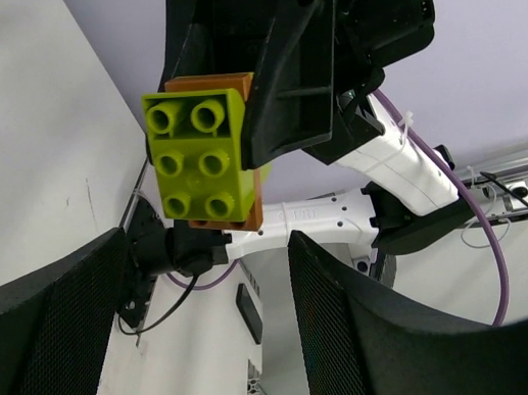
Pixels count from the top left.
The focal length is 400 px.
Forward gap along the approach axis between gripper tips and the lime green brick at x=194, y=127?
0.8 inches

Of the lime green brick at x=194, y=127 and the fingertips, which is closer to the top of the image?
the lime green brick at x=194, y=127

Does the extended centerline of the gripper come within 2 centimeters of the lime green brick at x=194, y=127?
nope

